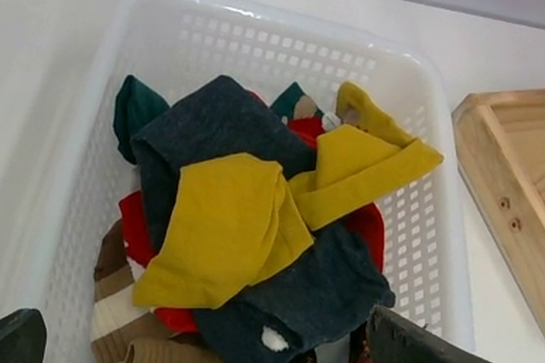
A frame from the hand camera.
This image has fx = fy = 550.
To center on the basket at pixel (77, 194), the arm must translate left.
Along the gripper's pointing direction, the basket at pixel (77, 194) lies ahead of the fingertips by 6.5 inches.
